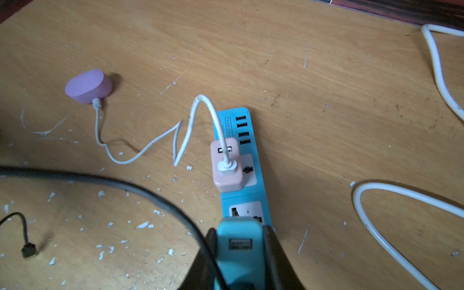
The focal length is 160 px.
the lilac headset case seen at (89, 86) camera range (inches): 9.8
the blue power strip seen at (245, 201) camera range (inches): 6.3
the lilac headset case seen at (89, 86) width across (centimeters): 4.2
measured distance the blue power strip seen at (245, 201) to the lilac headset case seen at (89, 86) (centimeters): 28.6
